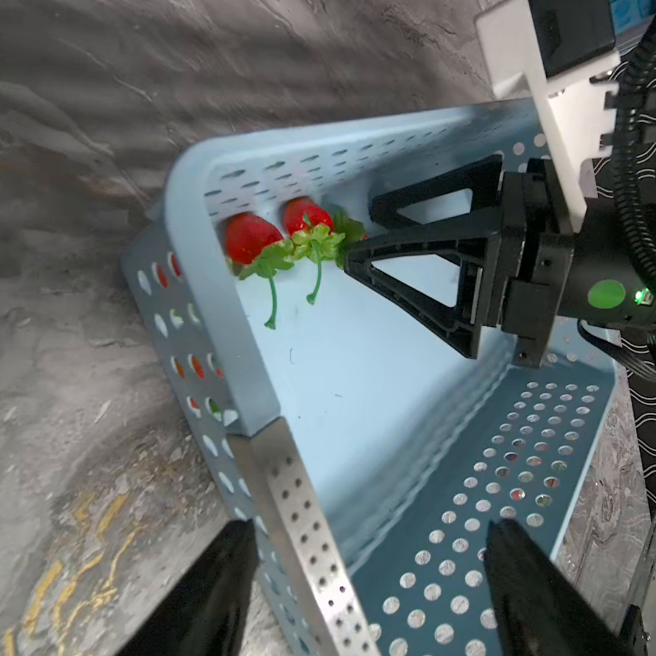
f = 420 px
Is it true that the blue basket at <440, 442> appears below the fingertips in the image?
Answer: no
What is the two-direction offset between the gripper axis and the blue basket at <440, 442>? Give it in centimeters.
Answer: right: 4.5 and down: 12.0
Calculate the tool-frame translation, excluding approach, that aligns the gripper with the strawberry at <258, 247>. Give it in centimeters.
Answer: left: 5.1 and up: 3.0
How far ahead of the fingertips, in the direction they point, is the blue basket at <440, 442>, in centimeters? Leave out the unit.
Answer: 16.0
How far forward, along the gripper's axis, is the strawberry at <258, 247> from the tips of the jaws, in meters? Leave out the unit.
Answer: 0.110
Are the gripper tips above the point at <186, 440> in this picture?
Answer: no
